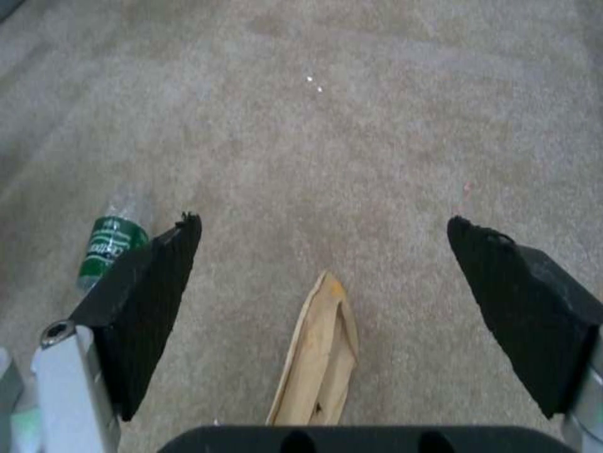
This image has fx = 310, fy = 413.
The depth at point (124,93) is 20.9 inches.
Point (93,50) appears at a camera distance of 23.5 inches.
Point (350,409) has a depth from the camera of 11.4 inches.
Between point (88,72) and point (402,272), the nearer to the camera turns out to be point (402,272).
